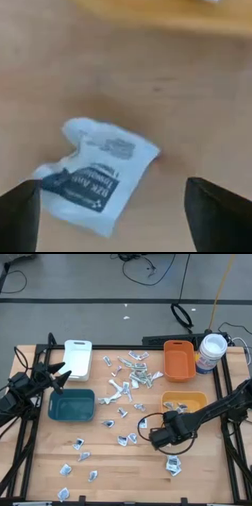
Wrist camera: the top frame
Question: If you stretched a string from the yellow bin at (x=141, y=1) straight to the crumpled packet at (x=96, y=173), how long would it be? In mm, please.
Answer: About 77 mm.

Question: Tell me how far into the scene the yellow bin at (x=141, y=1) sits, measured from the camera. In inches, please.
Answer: About 5.7 in.

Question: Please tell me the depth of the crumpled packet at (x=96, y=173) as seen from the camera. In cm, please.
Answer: About 15.7 cm.

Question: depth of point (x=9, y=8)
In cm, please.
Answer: About 14.3 cm.

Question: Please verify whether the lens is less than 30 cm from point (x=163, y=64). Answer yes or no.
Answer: Yes.

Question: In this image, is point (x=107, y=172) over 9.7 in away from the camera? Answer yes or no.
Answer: No.

